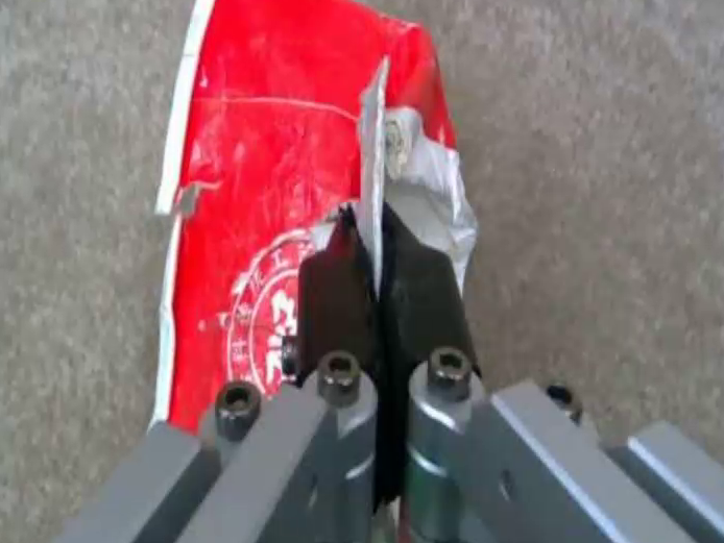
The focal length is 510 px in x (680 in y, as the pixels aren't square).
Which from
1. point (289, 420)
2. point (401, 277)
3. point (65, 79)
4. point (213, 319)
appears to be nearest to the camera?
point (289, 420)

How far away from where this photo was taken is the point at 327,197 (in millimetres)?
156

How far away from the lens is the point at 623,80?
0.188 meters

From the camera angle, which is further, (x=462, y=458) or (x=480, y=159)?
(x=480, y=159)

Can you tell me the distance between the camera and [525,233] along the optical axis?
0.587ft

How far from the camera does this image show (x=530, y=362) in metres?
0.173

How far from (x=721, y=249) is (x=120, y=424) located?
0.206 metres

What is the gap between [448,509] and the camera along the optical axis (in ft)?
0.322

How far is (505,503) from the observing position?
0.084 m

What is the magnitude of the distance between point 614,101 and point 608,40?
0.060 ft

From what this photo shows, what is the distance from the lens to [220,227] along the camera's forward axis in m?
0.161

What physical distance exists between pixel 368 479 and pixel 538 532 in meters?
0.032

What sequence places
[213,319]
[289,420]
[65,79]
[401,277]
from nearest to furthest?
1. [289,420]
2. [401,277]
3. [213,319]
4. [65,79]

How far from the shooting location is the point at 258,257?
157mm

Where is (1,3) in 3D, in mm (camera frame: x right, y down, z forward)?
(-147, -82, 190)

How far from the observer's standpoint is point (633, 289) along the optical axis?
17.7 centimetres

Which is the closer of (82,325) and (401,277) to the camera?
(401,277)

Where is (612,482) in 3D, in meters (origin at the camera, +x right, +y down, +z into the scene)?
(0.033, 0.021, 0.071)

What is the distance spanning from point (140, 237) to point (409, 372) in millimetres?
119

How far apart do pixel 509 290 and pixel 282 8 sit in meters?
0.104

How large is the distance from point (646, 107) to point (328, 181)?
117 millimetres

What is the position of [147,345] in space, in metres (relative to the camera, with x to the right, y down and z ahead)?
(-0.075, 0.019, 0.171)

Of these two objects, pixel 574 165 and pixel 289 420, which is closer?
pixel 289 420
